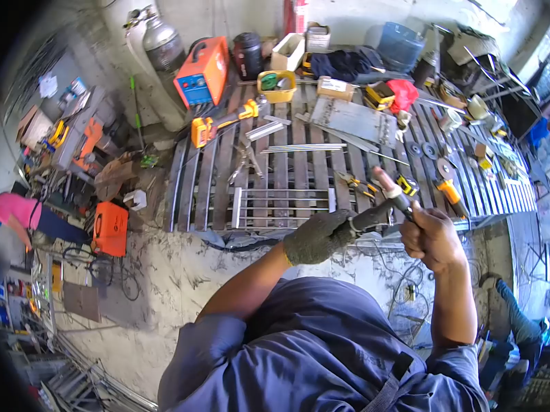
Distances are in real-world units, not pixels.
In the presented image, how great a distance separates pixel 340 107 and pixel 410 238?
30.24 inches

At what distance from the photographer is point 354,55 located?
0.844m

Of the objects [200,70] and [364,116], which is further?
[364,116]

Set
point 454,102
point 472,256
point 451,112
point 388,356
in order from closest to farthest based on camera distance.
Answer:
point 388,356 → point 451,112 → point 454,102 → point 472,256

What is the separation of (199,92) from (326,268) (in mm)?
1400

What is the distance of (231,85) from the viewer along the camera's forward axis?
963 millimetres

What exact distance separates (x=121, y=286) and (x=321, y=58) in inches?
96.17

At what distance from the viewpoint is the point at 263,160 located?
0.830m

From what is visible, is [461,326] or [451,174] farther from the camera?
[451,174]

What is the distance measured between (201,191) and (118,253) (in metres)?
1.536

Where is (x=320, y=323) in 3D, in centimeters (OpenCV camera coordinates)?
(7.6, 20.8, 32.7)

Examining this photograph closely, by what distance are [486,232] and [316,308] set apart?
7.479 ft

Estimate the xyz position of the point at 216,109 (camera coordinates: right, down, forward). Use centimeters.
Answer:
(-28.5, -45.4, 90.3)

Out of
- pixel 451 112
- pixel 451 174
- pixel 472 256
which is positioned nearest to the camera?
pixel 451 174

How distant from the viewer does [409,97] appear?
847 mm

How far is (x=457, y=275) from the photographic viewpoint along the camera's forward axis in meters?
0.232

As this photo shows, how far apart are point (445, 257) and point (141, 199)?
197.0 cm

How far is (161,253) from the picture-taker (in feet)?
5.368

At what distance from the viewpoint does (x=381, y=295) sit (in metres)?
1.396

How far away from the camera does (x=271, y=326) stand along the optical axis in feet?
1.183

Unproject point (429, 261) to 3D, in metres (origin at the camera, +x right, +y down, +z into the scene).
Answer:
(0.256, 0.093, 0.276)

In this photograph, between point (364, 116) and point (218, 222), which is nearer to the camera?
point (218, 222)

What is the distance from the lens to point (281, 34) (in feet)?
2.976
